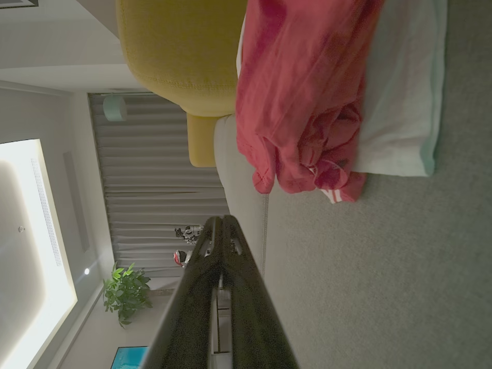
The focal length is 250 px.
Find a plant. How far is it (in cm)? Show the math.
Position in the image: (126, 287)
Edge pixels: (105, 306), (144, 276)
Apparent size = √((144 − 105)² + (306 − 276)²) = 49 px
Physical size ≈ 67.4 cm
Distance = focal length × physical size / apparent size = 250 × 67.4 / 49 = 343.9 cm
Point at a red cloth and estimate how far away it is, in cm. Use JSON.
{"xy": [307, 36], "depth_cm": 12.4}
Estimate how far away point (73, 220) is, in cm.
373.5
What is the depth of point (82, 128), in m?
3.642
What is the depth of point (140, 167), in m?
3.939
